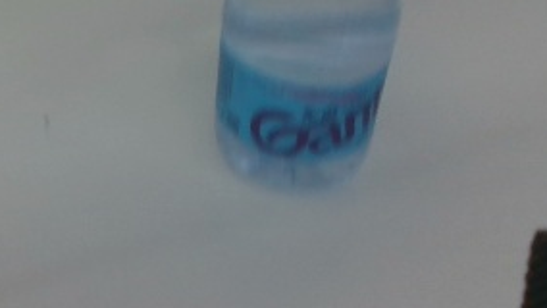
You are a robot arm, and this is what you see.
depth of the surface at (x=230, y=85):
33.5 cm
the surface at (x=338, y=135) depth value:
33.4 cm
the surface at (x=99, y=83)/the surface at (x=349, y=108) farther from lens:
The surface at (x=99, y=83)
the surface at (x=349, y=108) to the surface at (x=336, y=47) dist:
2.7 cm
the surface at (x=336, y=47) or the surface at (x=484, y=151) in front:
The surface at (x=336, y=47)
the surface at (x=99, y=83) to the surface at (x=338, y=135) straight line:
13.6 cm
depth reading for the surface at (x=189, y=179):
37.0 cm
